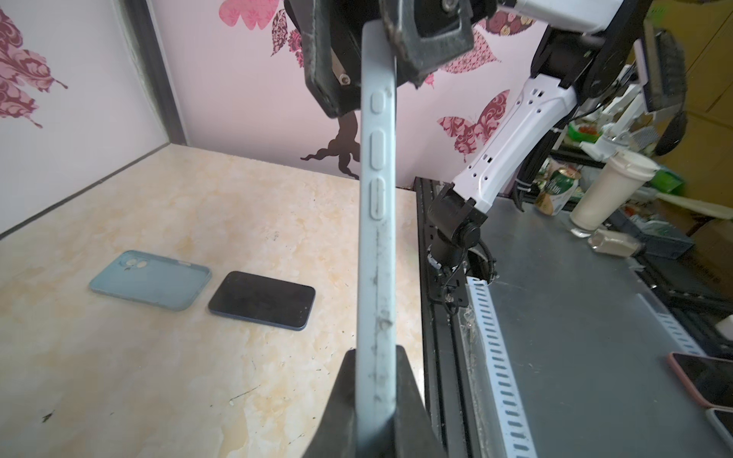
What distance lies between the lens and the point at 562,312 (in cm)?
46.8

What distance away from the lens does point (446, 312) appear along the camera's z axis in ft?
1.416

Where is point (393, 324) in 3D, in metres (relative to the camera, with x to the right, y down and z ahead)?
(0.006, 0.026, 0.067)

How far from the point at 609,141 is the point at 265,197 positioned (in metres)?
1.350

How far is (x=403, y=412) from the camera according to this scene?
0.061 metres

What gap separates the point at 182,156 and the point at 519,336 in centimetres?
85.8

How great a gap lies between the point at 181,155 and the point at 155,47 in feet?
0.827

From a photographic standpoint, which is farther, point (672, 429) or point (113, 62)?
point (113, 62)

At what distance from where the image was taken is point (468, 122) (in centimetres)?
67.0

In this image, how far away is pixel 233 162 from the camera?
69.3 centimetres

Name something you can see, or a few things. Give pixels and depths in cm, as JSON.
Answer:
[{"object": "empty pale blue case", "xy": [151, 278], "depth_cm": 40.3}, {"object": "pale blue phone case", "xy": [377, 237], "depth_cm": 7.1}, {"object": "bare dark phone", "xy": [262, 299], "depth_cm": 39.7}]

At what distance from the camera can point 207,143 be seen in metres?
0.792

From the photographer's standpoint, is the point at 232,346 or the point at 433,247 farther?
the point at 433,247

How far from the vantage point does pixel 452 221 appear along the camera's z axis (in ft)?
1.362

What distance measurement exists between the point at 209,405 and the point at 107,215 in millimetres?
423

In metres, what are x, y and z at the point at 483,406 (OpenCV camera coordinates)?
(0.148, 0.231, 0.335)

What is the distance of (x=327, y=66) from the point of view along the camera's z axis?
9.1 cm
